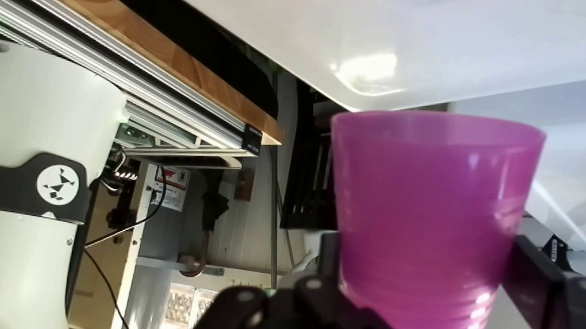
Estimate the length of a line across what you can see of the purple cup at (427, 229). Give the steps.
True size ~ 6.0 cm
Edges: (337, 219), (512, 240)
Size in the image = sqrt((512 - 337)**2 + (240 - 219)**2) = 176 px
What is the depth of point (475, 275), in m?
0.138
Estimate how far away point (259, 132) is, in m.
0.624
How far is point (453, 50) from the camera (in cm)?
19.7
